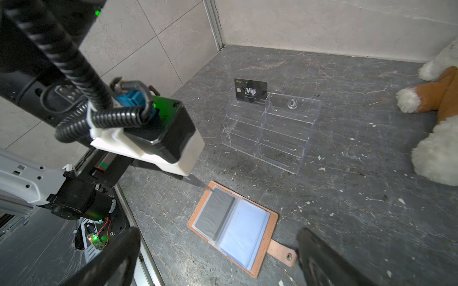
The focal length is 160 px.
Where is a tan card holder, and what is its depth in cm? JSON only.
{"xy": [285, 254], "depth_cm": 24.9}
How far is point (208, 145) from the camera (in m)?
0.455
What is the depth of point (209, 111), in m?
0.538
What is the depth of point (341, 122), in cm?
36.0
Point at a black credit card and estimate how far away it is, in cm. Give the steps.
Pixel: (250, 89)
Edge pixels: (235, 89), (267, 93)
Span in pixels = √((267 − 235)² + (93 − 89)²) = 32 px
True span ≈ 7.9 cm
Depth = focal length × true span / span in pixels = 160 × 7.9 / 32 = 39.5 cm
